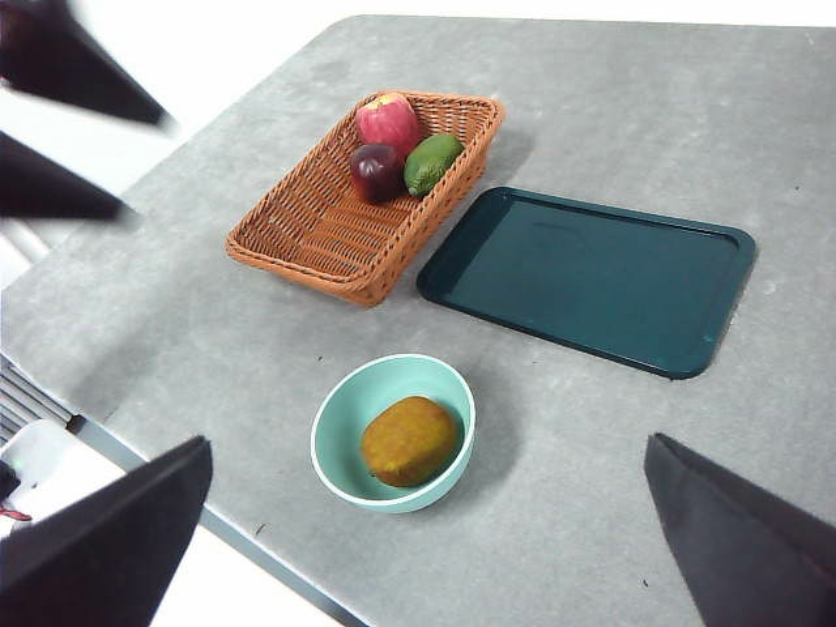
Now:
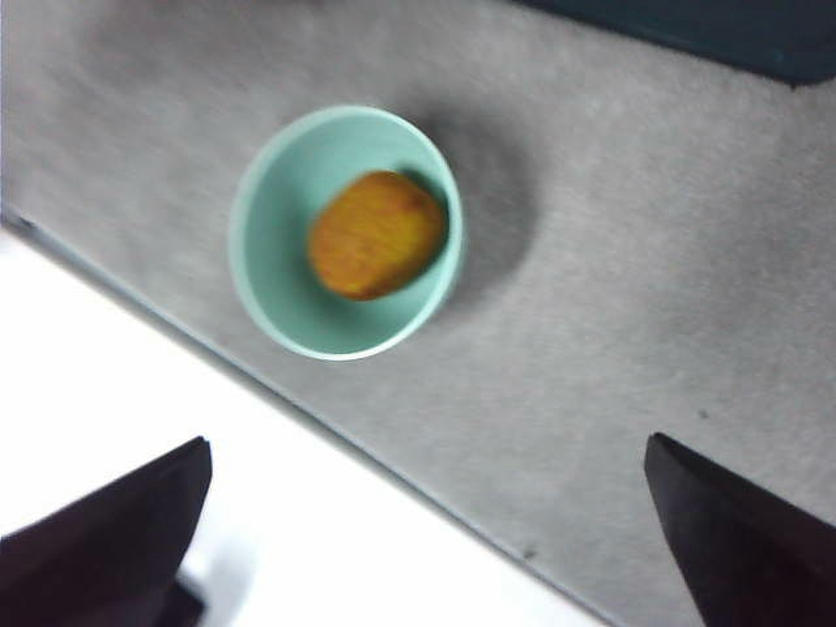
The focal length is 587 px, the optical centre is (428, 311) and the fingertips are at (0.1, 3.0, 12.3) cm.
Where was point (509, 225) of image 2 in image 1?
[500, 448]
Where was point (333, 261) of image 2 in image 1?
[381, 445]
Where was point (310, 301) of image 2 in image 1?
[351, 482]
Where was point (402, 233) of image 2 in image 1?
[433, 431]
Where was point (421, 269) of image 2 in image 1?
[439, 466]
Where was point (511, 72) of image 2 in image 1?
[503, 360]
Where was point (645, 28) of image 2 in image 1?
[583, 343]
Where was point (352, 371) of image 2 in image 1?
[368, 552]
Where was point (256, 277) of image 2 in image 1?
[320, 455]
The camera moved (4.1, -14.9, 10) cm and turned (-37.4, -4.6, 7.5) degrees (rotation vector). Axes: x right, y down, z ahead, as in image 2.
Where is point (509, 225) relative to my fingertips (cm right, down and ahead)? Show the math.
Same point in image 1: (500, 448)
Lens distortion: small
With the camera's turn undone = (500, 448) rotated by (37.4, 4.6, -7.5) degrees = (549, 31)
Disparity in y = 31 − 225 = -194 px
Pixels from centre = 31 − 311 = -280 px
Depth = (focal length × move down − pixels from centre × move ahead) / disparity = (587 × (-14.9) − (-280) × 10) / (-194) = (-8746.3 − (-2800)) / (-194) = -5946.3 / (-194) = 30.7 cm
Right of the camera = (x − centre x) × depth / focal length = (509 − 428) × 30.7 / 587 = 4.2 cm
Down from the camera = (y − centre y) × depth / focal length = (225 − 311) × 30.7 / 587 = -4.5 cm
Offset = (right, down, depth) − fingertips = (4.2, -4.5, 30.7) − (0.1, 3.0, 12.3) = (4.1, -7.5, 18.4) cm
Would the fingertips close on that exact spot? no
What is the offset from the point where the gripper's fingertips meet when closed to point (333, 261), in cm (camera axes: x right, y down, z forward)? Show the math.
Same point in image 1: (381, 445)
Lens distortion: small
With the camera's turn undone = (381, 445) rotated by (37.4, 4.6, -7.5) degrees = (420, 46)
Disparity in y = 46 − 261 = -215 px
Pixels from centre = 46 − 311 = -265 px
Depth = (focal length × move down − pixels from centre × move ahead) / disparity = (587 × (-14.9) − (-265) × 10) / (-215) = (-8746.3 − (-2650)) / (-215) = -6096.3 / (-215) = 28.4 cm
Right of the camera = (x − centre x) × depth / focal length = (333 − 428) × 28.4 / 587 = -4.6 cm
Down from the camera = (y − centre y) × depth / focal length = (261 − 311) × 28.4 / 587 = -2.4 cm
Offset = (right, down, depth) − fingertips = (-4.6, -2.4, 28.4) − (0.1, 3.0, 12.3) = (-4.7, -5.4, 16.1) cm
Would the fingertips close on that exact spot? no
